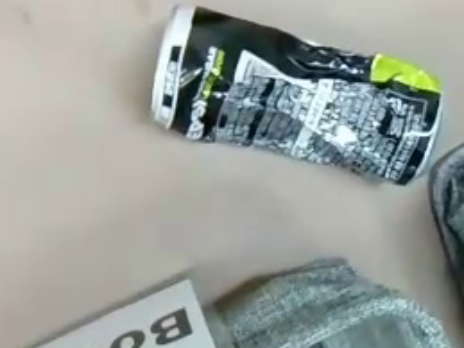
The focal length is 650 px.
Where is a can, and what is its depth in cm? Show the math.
Location: (240, 81)
Edges: (158, 63), (436, 135)
Size in pixels = √((436 − 158)² + (135 − 63)²) = 287 px
Real size ≈ 12.5 cm
Depth = focal length × real size / size in pixels = 650 × 12.5 / 287 = 28.3 cm
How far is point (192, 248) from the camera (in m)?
0.316
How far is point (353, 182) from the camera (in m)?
0.335
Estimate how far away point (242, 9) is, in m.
0.306
